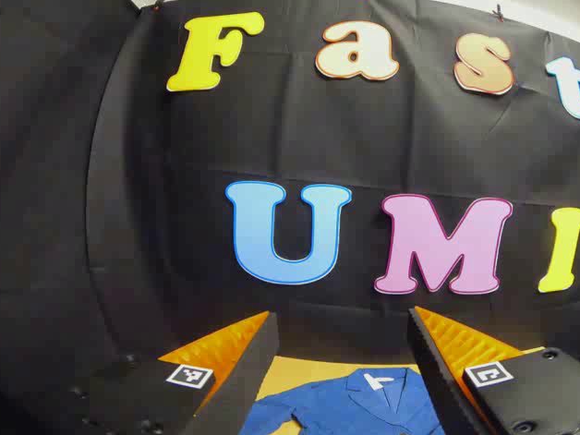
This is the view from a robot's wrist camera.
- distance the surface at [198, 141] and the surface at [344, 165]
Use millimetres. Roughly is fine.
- ~409 mm.
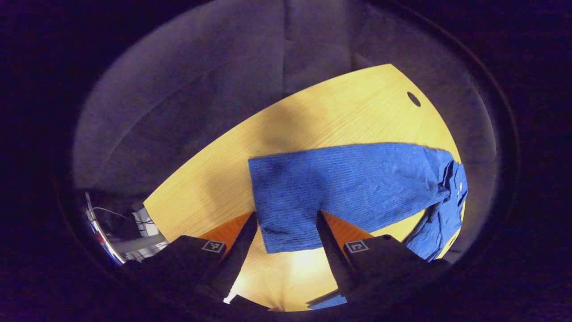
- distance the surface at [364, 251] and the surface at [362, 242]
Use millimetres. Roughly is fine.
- ~10 mm.
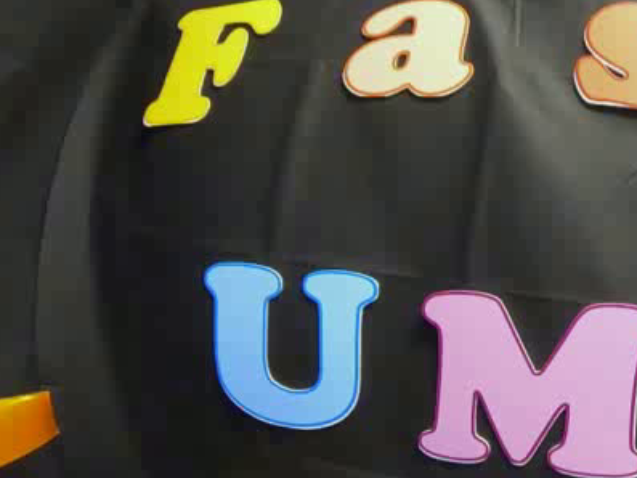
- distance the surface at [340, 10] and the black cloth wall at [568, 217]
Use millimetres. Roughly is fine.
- ~643 mm.
